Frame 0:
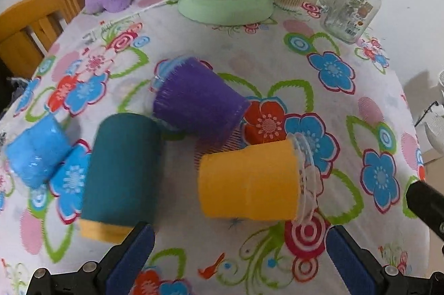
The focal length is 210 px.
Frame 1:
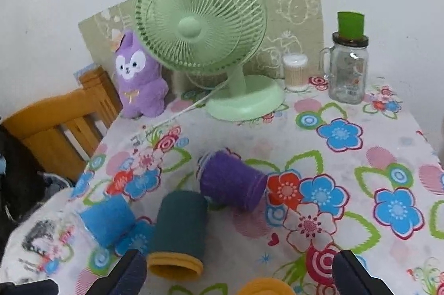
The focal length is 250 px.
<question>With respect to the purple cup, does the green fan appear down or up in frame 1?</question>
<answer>up</answer>
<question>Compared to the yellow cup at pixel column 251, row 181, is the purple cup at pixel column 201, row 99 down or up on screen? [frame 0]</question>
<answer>up</answer>
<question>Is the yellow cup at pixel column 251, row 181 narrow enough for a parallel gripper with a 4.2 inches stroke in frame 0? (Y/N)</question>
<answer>Y</answer>
